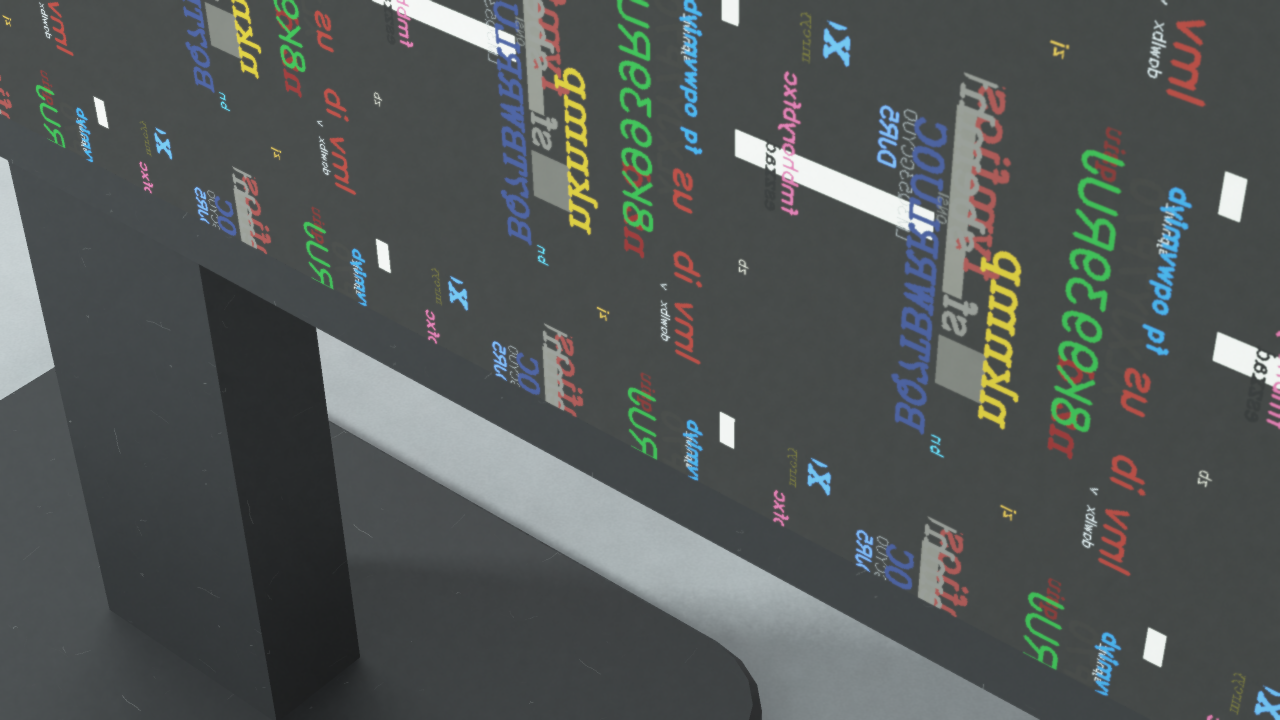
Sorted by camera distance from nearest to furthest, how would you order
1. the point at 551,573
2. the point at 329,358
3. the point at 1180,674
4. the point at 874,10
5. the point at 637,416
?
the point at 874,10, the point at 1180,674, the point at 637,416, the point at 551,573, the point at 329,358

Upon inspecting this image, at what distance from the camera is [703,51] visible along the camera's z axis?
0.926 feet

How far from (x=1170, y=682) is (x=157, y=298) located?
218mm

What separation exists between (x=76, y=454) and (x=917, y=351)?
0.254 m

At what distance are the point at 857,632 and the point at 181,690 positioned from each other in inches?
5.96

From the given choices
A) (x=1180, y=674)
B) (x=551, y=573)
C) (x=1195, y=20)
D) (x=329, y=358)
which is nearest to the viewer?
(x=1195, y=20)

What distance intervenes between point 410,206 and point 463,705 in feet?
0.580

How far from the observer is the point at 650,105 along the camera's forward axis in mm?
294

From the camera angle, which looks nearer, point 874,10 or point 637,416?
point 874,10

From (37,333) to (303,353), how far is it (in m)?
0.194

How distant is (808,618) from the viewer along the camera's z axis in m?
0.521

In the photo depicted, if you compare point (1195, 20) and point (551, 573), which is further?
point (551, 573)

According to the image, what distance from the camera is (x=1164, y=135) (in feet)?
0.796

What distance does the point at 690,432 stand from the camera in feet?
1.058

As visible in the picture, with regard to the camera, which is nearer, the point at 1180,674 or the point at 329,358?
the point at 1180,674

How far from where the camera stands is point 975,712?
1.630 ft

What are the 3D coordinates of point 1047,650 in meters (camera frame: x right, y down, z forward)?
(0.053, 0.038, 0.296)

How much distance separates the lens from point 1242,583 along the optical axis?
0.267 meters

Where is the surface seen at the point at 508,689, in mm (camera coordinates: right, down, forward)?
(-28, 71, 491)

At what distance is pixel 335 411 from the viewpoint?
0.583 m

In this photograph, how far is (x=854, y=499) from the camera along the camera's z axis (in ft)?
1.005

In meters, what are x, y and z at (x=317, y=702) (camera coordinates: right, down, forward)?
(-0.070, 0.074, 0.489)

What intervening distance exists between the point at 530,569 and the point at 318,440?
0.266 ft
